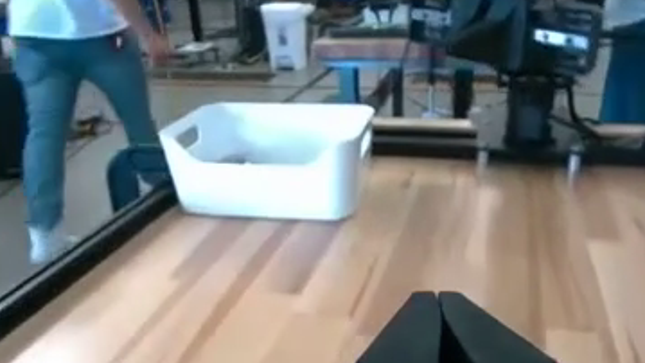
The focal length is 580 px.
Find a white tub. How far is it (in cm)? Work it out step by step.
Location: (259, 182)
Edge pixels: (166, 161), (362, 161)
Apparent span = 362 - 166 = 196 px
Actual span ≈ 18.8 cm
Depth = focal length * actual span / apparent span = 580 * 18.8 / 196 = 55.6 cm
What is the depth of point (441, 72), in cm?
174.3
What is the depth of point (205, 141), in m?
0.644
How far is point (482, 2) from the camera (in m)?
0.499
